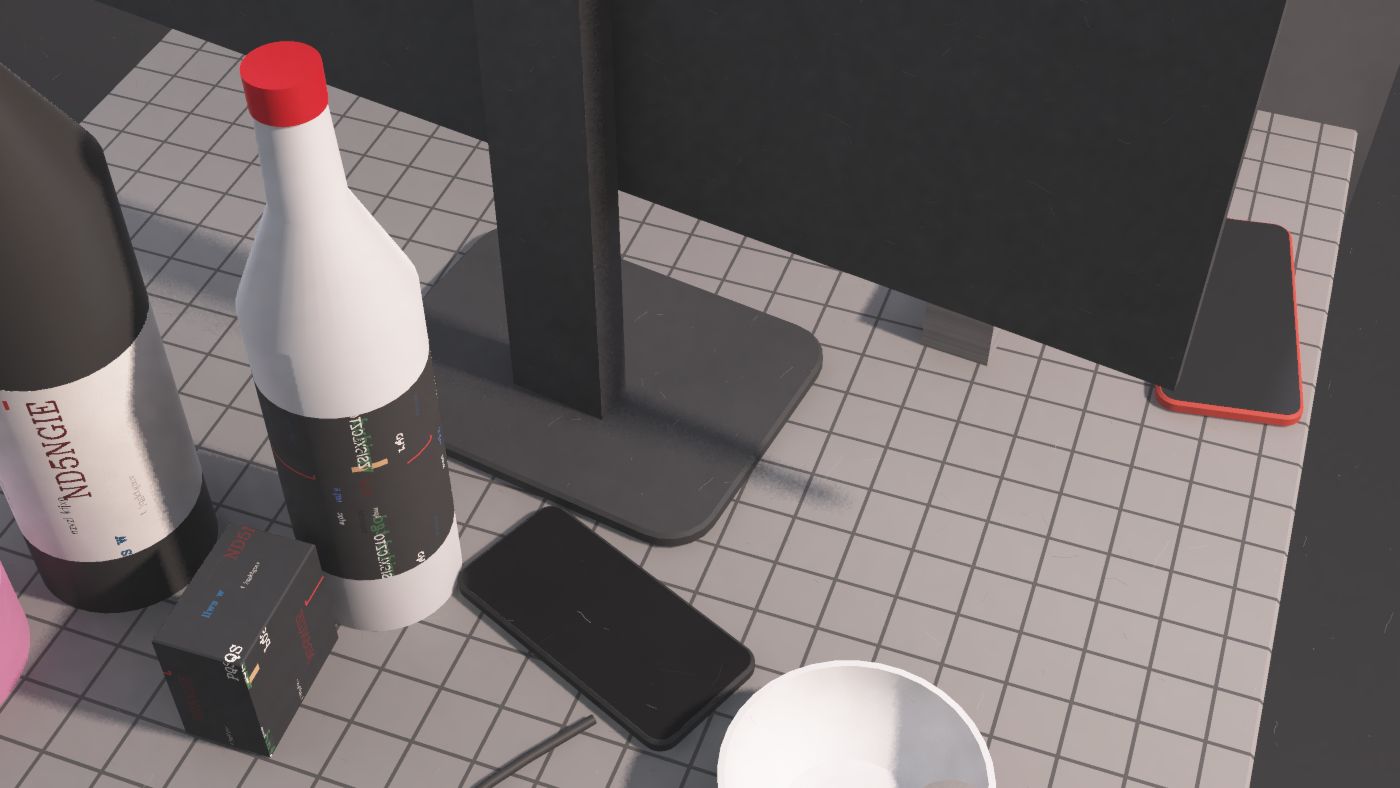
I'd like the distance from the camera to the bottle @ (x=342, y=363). Approx. 0.708 metres
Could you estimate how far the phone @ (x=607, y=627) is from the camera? Approx. 0.830 metres
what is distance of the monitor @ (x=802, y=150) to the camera Approx. 0.762 metres
